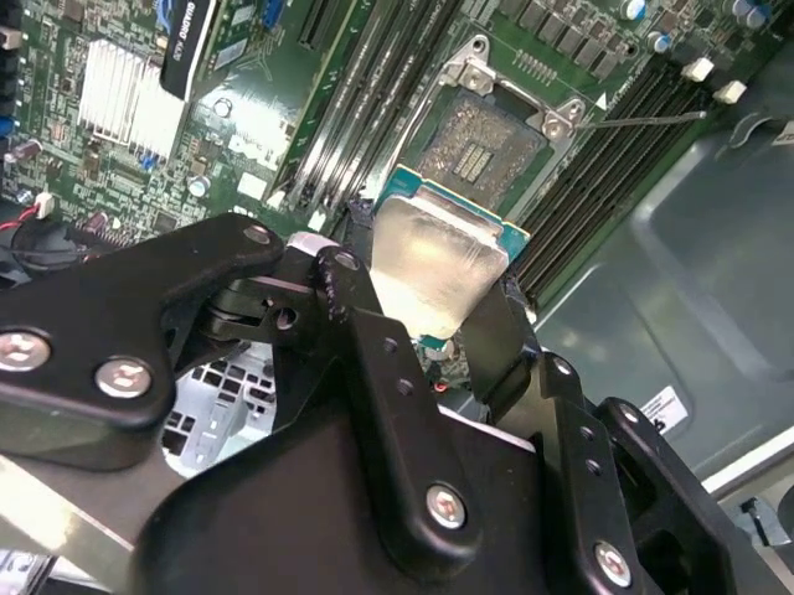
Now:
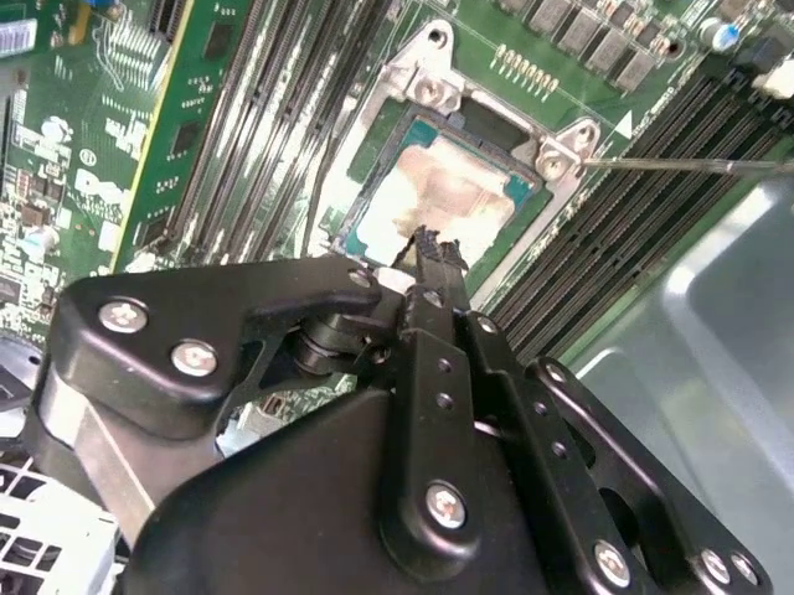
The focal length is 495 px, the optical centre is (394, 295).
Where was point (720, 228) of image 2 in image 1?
[670, 174]
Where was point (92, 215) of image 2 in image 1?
[236, 167]
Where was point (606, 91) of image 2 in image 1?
[588, 78]
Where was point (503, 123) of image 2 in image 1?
[520, 101]
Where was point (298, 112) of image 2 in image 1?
[387, 94]
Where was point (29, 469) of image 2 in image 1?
hidden
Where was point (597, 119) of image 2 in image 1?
[583, 98]
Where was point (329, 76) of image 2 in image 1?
[408, 70]
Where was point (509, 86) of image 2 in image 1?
[524, 76]
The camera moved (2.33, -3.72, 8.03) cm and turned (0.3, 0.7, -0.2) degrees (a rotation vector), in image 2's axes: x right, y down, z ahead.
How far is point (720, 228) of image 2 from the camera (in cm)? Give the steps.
In image 1: (670, 174)
Lens distortion: small
With the camera's turn undone = (670, 174) rotated by (-0.3, -0.7, 0.2) degrees = (662, 178)
Parallax in x = 662 - 720 = -58 px
Pixels from centre = 662 - 394 = 268 px
Depth = (focal length * move right - pixels from centre * move ahead) / parallax = (495 * 2.33 - 268 * 8.03) / (-58) = (1153.35 - 2152.04) / (-58) = -998.69 / (-58) = 17.2 cm
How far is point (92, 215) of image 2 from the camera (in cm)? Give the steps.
In image 1: (236, 167)
Lens distortion: small
With the camera's turn undone = (236, 167) rotated by (-0.3, -0.7, 0.2) degrees = (230, 169)
Parallax in x = 230 - 92 = 138 px
Pixels from centre = 230 - 394 = -164 px
Depth = (focal length * move right - pixels from centre * move ahead) / parallax = (495 * 2.33 - (-164) * 8.03) / 138 = (1153.35 - (-1316.92)) / 138 = 2470.27 / 138 = 17.9 cm
